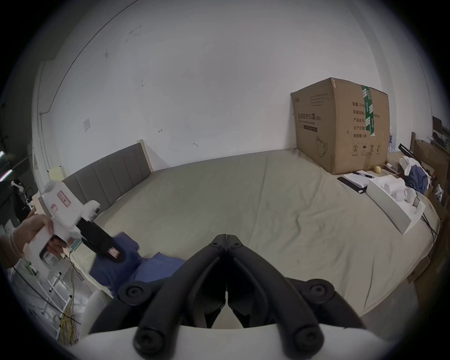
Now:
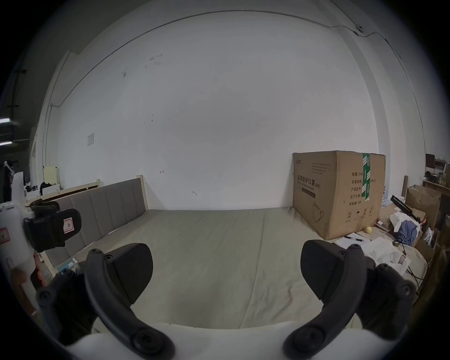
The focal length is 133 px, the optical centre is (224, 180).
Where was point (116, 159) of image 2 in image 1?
[115, 132]
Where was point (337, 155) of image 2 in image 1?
[332, 81]
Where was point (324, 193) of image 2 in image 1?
[326, 124]
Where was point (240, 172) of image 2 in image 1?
[237, 116]
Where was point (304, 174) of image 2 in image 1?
[304, 110]
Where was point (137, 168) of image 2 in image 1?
[137, 134]
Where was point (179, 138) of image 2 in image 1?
[172, 95]
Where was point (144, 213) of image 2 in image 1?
[150, 175]
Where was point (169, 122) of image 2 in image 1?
[159, 83]
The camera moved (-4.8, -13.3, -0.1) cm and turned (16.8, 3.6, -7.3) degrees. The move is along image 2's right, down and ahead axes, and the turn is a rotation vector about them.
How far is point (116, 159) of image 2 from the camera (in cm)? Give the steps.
In image 1: (115, 132)
Lens distortion: too large to triangulate
Depth by eye ≈ 126.8 cm
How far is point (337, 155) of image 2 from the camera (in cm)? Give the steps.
In image 1: (332, 81)
Lens distortion: too large to triangulate
Depth by eye ≈ 49.7 cm
